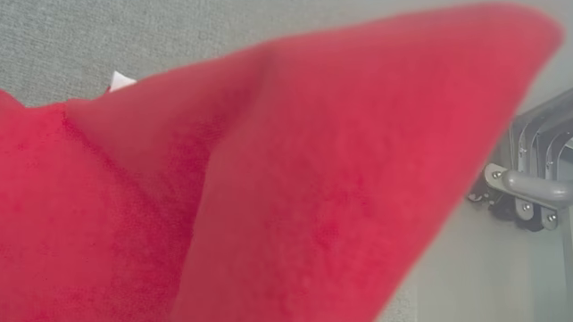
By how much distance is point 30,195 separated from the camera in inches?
6.16

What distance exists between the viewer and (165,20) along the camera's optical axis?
0.863 ft

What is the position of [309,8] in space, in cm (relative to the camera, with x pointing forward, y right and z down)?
(32.9, 1.4, -10.2)

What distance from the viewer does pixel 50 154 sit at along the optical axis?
0.561ft

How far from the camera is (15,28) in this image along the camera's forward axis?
0.704ft

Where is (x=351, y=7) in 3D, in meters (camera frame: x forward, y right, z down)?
(0.353, 0.045, -0.109)

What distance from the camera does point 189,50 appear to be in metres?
0.263

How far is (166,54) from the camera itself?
25.3cm

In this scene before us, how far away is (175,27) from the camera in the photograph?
26.4cm

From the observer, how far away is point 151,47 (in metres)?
0.250

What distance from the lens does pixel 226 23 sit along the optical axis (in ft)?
0.934
